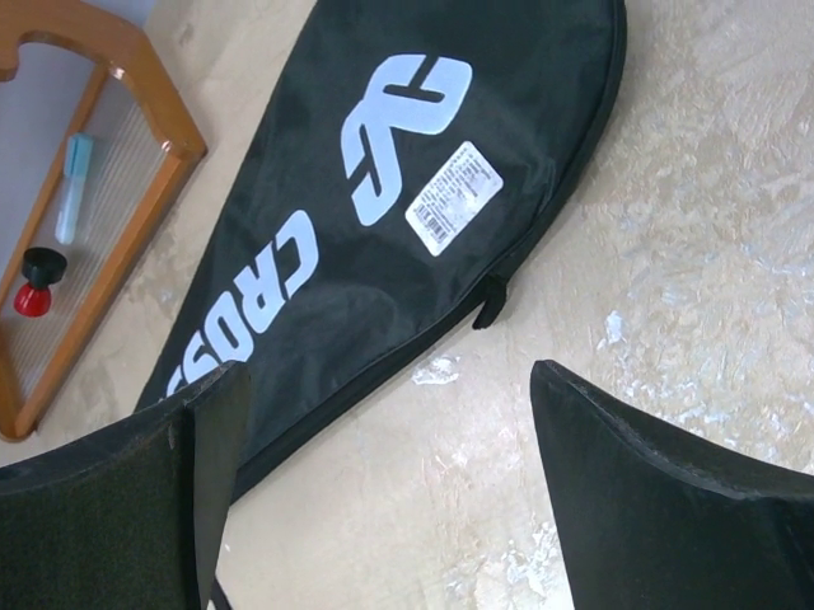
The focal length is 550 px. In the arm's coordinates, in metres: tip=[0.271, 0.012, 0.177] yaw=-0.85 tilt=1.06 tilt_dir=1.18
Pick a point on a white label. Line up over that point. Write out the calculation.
White label: pixel (466, 183)
Where the gripper would land: (599, 343)
Error right in the picture ~ -0.063 m
Error up in the picture ~ 0.087 m
Picture right, in the arm's axes = (cos(yaw), sin(yaw)) = (cos(-0.85), sin(-0.85)) = (0.660, -0.751)
Picture up, in the arm's axes = (-sin(yaw), cos(yaw)) = (0.751, 0.660)
Move = error right * picture right + error up * picture up = -0.063 * (0.660, -0.751) + 0.087 * (0.751, 0.660) = (0.024, 0.105) m
New position = tip + move = (0.271, 0.012) + (0.024, 0.105) = (0.295, 0.117) m
Distance to move = sqrt(0.024**2 + 0.105**2) = 0.108 m
Lined up before the move (within 0.02 m)? 0.108 >= 0.02, so no
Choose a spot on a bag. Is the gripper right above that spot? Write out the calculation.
Bag: pixel (420, 153)
Where the gripper would land: (599, 343)
Error right in the picture ~ -0.091 m
Error up in the picture ~ 0.108 m
Picture right, in the arm's axes = (cos(yaw), sin(yaw)) = (cos(-0.85), sin(-0.85)) = (0.660, -0.751)
Picture up, in the arm's axes = (-sin(yaw), cos(yaw)) = (0.751, 0.660)
Move = error right * picture right + error up * picture up = -0.091 * (0.660, -0.751) + 0.108 * (0.751, 0.660) = (0.021, 0.140) m
New position = tip + move = (0.271, 0.012) + (0.021, 0.140) = (0.292, 0.152) m
Distance to move = sqrt(0.021**2 + 0.140**2) = 0.142 m
Lined up (within 0.02 m)? 0.142 >= 0.02, so no
